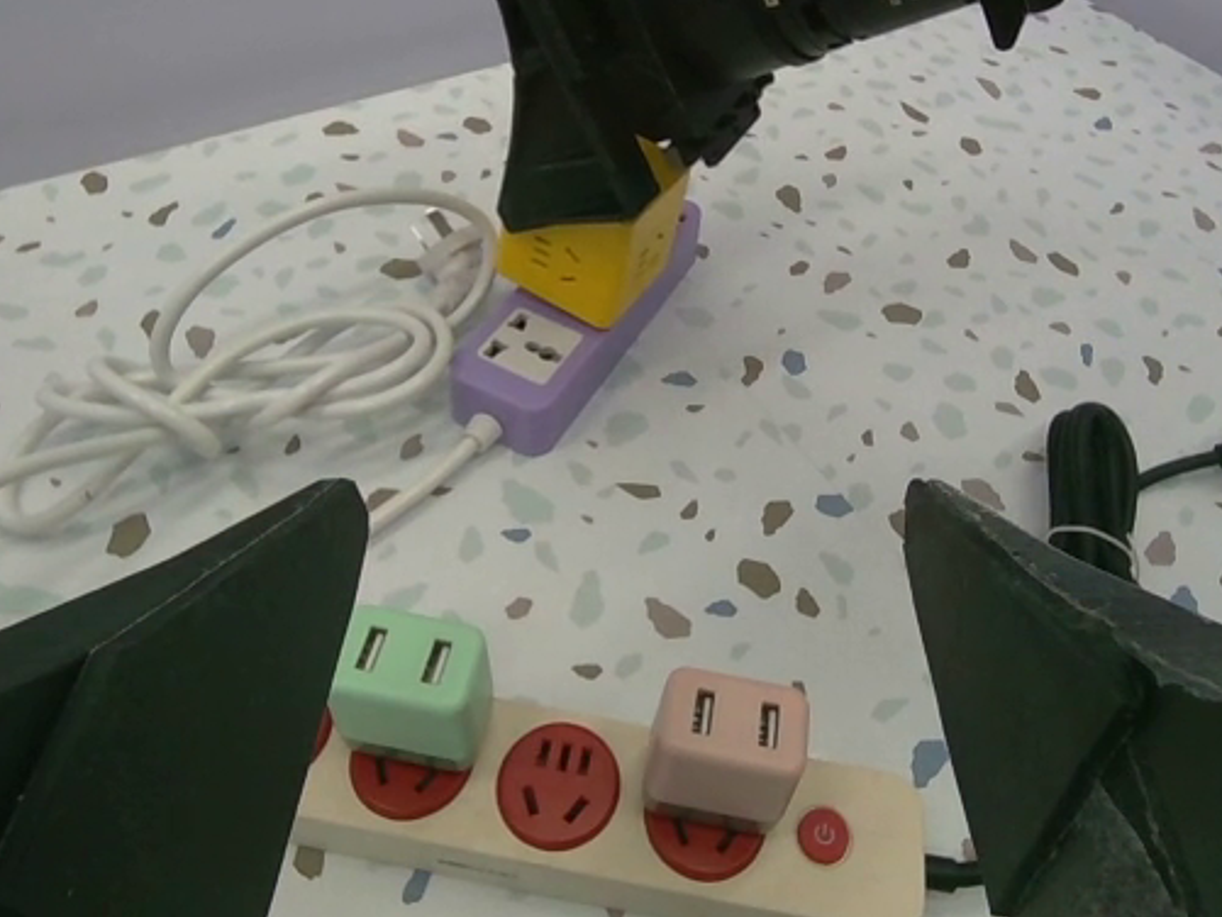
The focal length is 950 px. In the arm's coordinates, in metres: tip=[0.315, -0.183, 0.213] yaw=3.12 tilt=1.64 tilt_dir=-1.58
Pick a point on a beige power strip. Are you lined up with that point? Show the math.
Beige power strip: at (615, 871)
Where the gripper would land if lowered vertically: (603, 863)
Error right in the picture ≈ 0.004 m
Error up in the picture ≈ -0.002 m
Picture right, in the arm's axes = (cos(yaw), sin(yaw)) = (cos(3.12), sin(3.12)) = (-1.000, 0.022)
Picture up, in the arm's axes = (-sin(yaw), cos(yaw)) = (-0.022, -1.000)
Move = error right * picture right + error up * picture up = 0.004 * (-1.000, 0.022) + (-0.002) * (-0.022, -1.000) = (-0.004, 0.002) m
New position = tip + move = (0.315, -0.183) + (-0.004, 0.002) = (0.311, -0.181) m
Length of the move = sqrt((-0.004)^2 + 0.002^2) = 0.004 m
Lined up (within 0.02 m)? 0.004 < 0.02, so yes
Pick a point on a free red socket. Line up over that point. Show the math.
Free red socket: at (557, 786)
Where the gripper would land if lowered vertically: (603, 863)
Error right in the picture ≈ -0.014 m
Error up in the picture ≈ 0.019 m
Picture right, in the arm's axes = (cos(yaw), sin(yaw)) = (cos(3.12), sin(3.12)) = (-1.000, 0.022)
Picture up, in the arm's axes = (-sin(yaw), cos(yaw)) = (-0.022, -1.000)
Move = error right * picture right + error up * picture up = -0.014 * (-1.000, 0.022) + 0.019 * (-0.022, -1.000) = (0.014, -0.019) m
New position = tip + move = (0.315, -0.183) + (0.014, -0.019) = (0.329, -0.202) m
Length of the move = sqrt(0.014^2 + (-0.019)^2) = 0.024 m
Lined up already (within 0.02 m)? 0.024 >= 0.02, so no
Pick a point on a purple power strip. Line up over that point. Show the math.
Purple power strip: at (535, 415)
Where the gripper would land if lowered vertically: (603, 863)
Error right in the picture ≈ -0.036 m
Error up in the picture ≈ 0.163 m
Picture right, in the arm's axes = (cos(yaw), sin(yaw)) = (cos(3.12), sin(3.12)) = (-1.000, 0.022)
Picture up, in the arm's axes = (-sin(yaw), cos(yaw)) = (-0.022, -1.000)
Move = error right * picture right + error up * picture up = -0.036 * (-1.000, 0.022) + 0.163 * (-0.022, -1.000) = (0.032, -0.164) m
New position = tip + move = (0.315, -0.183) + (0.032, -0.164) = (0.347, -0.347) m
Length of the move = sqrt(0.032^2 + (-0.164)^2) = 0.167 m
Lined up already (within 0.02 m)? 0.167 >= 0.02, so no
